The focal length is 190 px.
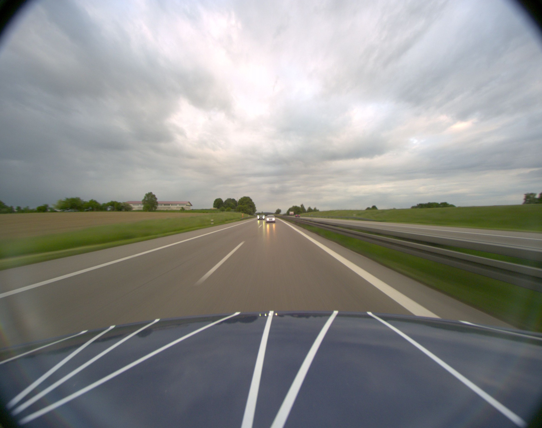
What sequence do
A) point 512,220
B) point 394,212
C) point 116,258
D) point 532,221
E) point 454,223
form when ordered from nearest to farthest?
point 116,258, point 532,221, point 512,220, point 454,223, point 394,212

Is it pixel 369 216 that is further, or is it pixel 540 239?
pixel 369 216

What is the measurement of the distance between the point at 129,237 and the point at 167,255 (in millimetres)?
8541

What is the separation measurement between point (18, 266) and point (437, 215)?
41.1m

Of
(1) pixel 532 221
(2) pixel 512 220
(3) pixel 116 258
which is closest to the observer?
(3) pixel 116 258

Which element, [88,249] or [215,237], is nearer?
[88,249]

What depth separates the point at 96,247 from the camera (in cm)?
1172

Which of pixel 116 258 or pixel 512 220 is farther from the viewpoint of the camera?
pixel 512 220

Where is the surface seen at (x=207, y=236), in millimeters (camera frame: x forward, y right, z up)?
(15103, -5133, -1618)

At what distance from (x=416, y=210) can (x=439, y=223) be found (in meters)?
13.7

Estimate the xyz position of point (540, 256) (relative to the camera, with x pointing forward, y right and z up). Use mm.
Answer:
(7700, 10850, -1628)

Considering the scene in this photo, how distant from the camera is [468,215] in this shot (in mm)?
24401

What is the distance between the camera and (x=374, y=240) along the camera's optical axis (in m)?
10.2

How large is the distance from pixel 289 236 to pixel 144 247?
8.89 metres

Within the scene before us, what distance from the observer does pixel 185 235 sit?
16.5m

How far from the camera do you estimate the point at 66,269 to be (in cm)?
644

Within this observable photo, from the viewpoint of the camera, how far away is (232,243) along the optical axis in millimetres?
11060

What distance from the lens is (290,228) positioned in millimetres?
19724

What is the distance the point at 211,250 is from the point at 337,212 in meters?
71.1

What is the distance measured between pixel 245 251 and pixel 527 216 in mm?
27652

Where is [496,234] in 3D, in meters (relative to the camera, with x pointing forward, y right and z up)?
(14.05, 16.58, -1.36)

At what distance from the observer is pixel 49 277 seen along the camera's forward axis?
5.62 metres

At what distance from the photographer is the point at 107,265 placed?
268 inches
